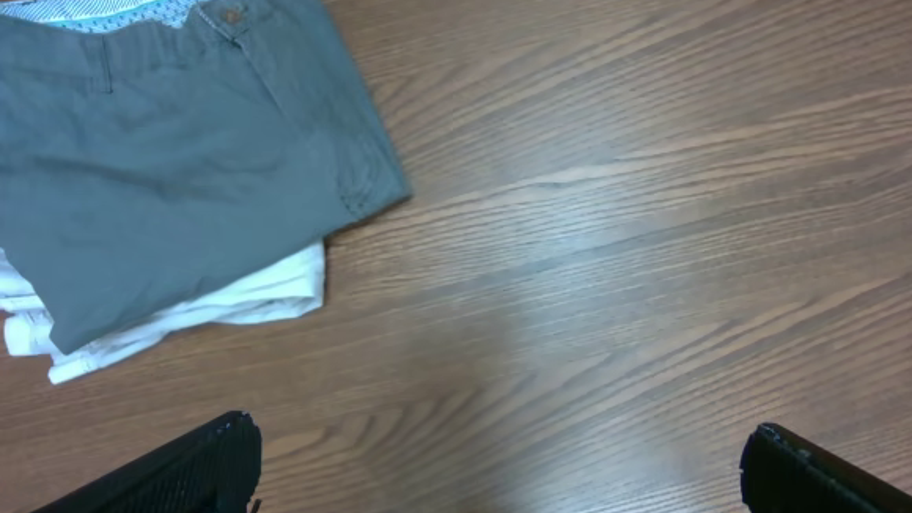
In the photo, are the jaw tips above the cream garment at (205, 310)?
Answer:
no
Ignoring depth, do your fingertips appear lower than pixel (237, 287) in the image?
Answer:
yes
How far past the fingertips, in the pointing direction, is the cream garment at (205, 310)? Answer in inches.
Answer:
about 10.8 inches
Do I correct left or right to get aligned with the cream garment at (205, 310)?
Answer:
left
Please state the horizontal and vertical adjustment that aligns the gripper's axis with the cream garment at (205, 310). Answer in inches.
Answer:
left 9.4 inches / down 5.5 inches
